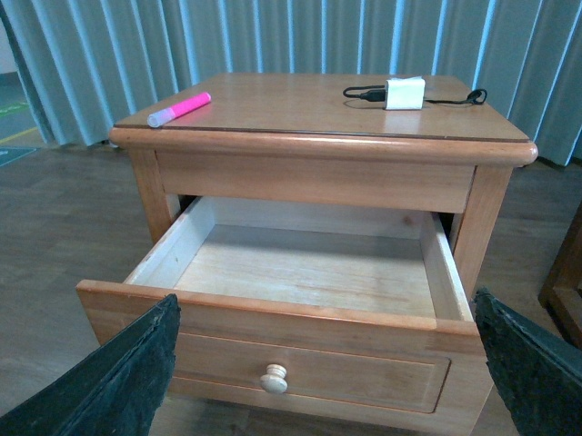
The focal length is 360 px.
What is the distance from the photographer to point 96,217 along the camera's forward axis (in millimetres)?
1256

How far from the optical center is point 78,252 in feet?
3.532

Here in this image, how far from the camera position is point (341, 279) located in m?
0.484

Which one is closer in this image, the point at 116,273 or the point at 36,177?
the point at 116,273

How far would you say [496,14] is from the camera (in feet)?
4.261

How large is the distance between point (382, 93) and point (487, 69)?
1198 millimetres

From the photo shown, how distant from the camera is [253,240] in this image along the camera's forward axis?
0.567 meters

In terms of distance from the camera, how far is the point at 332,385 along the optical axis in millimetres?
332

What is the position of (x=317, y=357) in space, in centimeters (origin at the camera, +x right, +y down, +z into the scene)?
(2.3, 11.8, 31.5)

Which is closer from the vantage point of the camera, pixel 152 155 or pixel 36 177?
pixel 152 155

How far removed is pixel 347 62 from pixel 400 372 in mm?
1406

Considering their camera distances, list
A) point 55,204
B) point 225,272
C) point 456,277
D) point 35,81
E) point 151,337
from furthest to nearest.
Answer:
point 35,81
point 55,204
point 225,272
point 456,277
point 151,337

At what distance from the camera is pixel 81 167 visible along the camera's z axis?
5.409 feet

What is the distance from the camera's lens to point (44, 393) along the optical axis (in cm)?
6.3

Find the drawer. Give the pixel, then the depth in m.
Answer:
[274,339], 0.313 m

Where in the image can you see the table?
[300,108]

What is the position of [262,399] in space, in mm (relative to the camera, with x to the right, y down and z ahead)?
(-30, 178, 363)

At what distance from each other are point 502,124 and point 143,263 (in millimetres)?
439

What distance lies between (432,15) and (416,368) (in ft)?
4.643

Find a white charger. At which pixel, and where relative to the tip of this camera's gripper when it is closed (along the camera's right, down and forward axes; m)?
(405, 94), offset (0.138, -0.188, 0.365)
